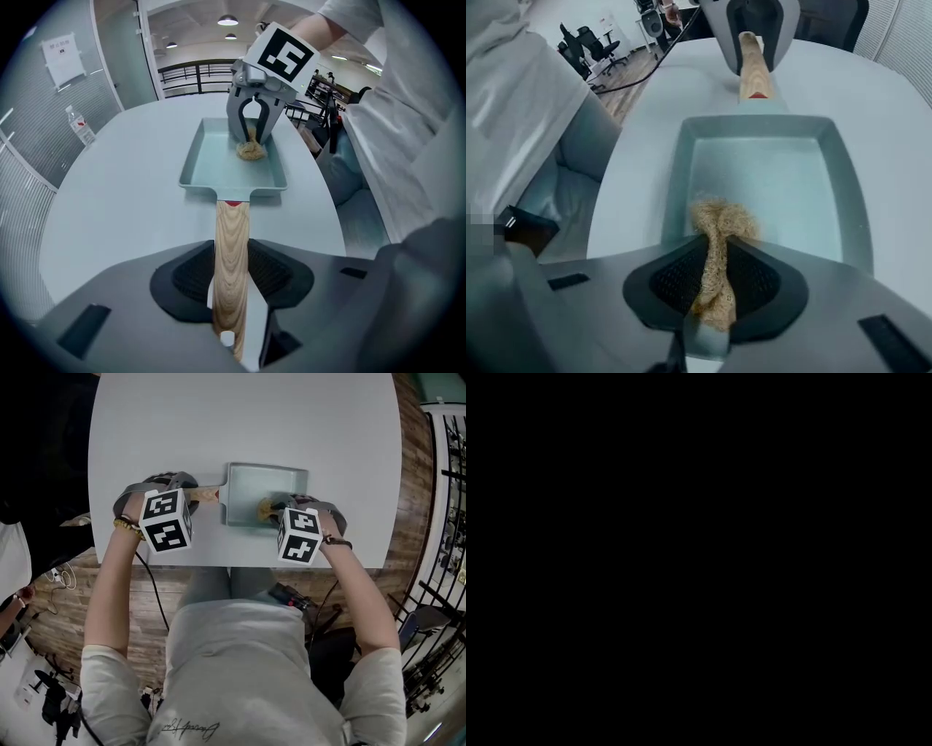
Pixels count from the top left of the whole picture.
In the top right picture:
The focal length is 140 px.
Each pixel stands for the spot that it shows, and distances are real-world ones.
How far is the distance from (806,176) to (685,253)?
0.123 metres

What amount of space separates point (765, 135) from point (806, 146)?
0.150 ft

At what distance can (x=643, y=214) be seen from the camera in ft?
0.463

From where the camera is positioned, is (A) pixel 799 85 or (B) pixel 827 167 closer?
(B) pixel 827 167

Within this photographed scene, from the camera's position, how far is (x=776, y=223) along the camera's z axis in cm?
10.6

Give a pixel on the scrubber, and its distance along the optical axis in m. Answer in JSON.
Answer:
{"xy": [719, 214], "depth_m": 0.115}

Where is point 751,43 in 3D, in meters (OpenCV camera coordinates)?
(0.061, -0.185, 0.117)

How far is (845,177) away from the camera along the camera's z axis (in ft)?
0.264

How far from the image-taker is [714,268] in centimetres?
10.1

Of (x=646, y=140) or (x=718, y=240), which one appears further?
(x=646, y=140)

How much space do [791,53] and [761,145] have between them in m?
0.268

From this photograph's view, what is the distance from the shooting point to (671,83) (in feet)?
0.679

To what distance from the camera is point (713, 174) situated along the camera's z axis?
0.442ft

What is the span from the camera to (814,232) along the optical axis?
93 millimetres

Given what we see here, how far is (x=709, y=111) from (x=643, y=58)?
2.682 m

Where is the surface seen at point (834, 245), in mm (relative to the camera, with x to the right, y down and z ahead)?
(114, 56, 84)

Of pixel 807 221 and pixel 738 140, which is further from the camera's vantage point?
pixel 738 140

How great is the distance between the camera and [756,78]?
104 millimetres
